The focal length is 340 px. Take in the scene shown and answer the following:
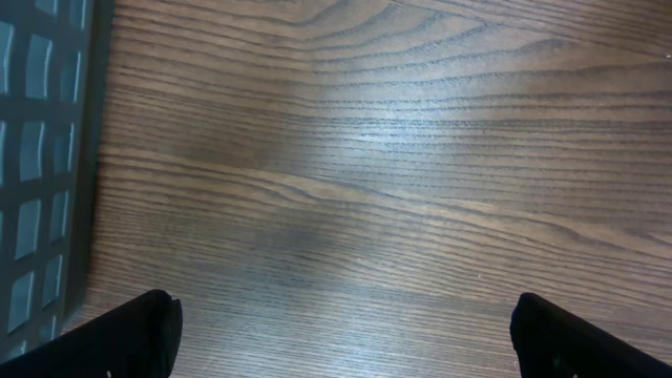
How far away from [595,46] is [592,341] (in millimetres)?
244

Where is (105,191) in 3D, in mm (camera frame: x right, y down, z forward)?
(-156, 1, 228)

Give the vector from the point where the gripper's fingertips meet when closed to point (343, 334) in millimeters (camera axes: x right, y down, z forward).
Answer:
(7, 74, 159)

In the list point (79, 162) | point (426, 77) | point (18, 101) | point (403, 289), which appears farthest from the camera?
point (403, 289)

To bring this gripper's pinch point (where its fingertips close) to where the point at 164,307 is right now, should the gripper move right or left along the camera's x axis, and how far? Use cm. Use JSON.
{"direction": "left", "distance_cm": 4.5}

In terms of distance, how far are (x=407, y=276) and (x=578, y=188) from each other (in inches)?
5.49

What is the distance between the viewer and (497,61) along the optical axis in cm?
22.9

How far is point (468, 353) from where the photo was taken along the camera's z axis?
26.2 centimetres

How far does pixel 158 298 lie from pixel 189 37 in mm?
186

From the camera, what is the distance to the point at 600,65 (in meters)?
0.233

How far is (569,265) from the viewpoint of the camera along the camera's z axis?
10.04 inches

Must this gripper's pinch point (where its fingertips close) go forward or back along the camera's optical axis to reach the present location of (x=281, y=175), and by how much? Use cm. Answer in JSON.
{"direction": "forward", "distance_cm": 13.8}

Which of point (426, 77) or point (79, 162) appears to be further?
point (426, 77)

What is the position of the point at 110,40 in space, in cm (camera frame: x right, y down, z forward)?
(-14.3, -9.5, 21.4)

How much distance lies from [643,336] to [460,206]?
188 mm

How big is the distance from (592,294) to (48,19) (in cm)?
37.3

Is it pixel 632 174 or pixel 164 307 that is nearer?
pixel 164 307

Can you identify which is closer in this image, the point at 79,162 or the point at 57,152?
the point at 57,152

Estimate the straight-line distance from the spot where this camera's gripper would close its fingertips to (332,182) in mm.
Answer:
146

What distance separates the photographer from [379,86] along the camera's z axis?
22.8 cm

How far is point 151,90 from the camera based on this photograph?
0.220 m

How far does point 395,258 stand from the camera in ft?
0.810

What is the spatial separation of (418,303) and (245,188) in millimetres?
152

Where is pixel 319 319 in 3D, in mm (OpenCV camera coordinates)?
(-12, 96, 251)

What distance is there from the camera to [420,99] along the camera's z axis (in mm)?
230

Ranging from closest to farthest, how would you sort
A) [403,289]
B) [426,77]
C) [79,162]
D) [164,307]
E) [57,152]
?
[164,307] < [57,152] < [79,162] < [426,77] < [403,289]

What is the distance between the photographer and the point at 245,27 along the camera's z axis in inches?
8.56
